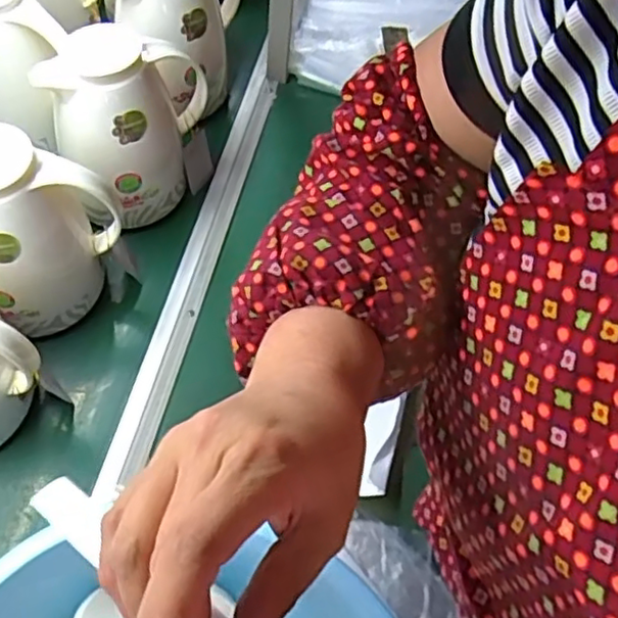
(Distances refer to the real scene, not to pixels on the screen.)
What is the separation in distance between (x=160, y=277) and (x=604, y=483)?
0.621 m

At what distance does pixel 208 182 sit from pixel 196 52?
0.583 feet

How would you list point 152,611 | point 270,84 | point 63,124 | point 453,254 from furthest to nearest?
point 270,84 → point 63,124 → point 453,254 → point 152,611

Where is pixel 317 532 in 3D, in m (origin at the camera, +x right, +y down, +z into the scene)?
(0.002, 0.088, 0.272)

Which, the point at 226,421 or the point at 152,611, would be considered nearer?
the point at 152,611

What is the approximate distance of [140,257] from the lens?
0.819 m

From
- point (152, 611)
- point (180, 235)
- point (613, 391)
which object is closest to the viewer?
point (152, 611)

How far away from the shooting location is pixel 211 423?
0.253 meters

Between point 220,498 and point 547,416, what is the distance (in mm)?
153

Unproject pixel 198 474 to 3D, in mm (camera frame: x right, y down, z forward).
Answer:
(-41, 60, 244)

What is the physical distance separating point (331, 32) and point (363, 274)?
90.0 centimetres

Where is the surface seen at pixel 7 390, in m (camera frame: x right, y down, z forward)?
(-0.295, 0.080, 0.619)

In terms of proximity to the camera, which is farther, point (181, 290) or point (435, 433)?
point (181, 290)

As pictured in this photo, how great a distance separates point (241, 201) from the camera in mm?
910

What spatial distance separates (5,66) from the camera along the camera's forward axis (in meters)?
0.783

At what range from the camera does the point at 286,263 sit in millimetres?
339

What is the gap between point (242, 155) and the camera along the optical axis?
37.19 inches

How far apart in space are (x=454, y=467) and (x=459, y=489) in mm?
13

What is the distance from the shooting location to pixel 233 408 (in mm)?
263

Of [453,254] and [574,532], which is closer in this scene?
[574,532]

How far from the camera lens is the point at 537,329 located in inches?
12.08

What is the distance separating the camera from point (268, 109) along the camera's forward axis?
1.001 metres

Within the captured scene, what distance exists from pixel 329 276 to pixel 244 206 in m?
0.595
